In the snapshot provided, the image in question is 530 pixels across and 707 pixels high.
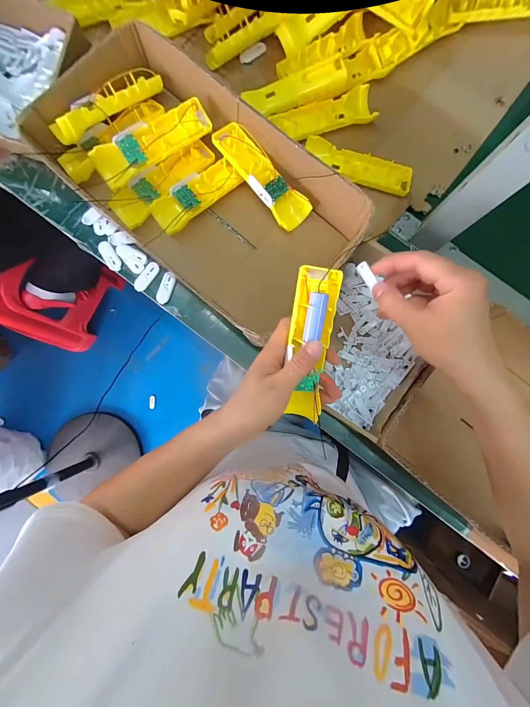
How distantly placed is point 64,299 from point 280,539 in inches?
40.36

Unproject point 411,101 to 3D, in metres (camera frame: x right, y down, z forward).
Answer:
(0.236, -0.406, 0.456)

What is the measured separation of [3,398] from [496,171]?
1617 millimetres

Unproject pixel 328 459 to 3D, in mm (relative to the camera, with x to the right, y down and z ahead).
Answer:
(104, 172, 462)

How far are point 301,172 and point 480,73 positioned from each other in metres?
0.369

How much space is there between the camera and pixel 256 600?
180 millimetres

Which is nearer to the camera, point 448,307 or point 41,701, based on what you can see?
point 41,701

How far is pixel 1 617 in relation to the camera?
14.8cm

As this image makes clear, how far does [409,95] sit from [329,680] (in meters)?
0.691

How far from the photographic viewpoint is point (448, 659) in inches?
6.99

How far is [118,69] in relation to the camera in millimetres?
388

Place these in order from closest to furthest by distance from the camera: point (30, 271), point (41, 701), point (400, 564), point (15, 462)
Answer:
1. point (41, 701)
2. point (400, 564)
3. point (30, 271)
4. point (15, 462)

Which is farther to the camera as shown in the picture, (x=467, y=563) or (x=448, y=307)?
(x=467, y=563)

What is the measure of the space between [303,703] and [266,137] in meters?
0.522

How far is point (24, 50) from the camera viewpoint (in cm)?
43.8

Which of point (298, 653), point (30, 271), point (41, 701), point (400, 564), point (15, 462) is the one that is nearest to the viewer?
point (41, 701)

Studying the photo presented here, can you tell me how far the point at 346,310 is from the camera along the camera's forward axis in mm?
418

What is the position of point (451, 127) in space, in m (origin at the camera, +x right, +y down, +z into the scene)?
(0.295, -0.358, 0.449)

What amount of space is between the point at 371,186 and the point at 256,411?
1.259ft

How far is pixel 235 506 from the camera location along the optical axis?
222mm

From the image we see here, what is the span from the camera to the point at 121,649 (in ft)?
0.454

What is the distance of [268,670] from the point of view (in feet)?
0.489

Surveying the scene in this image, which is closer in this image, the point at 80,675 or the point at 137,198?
the point at 80,675
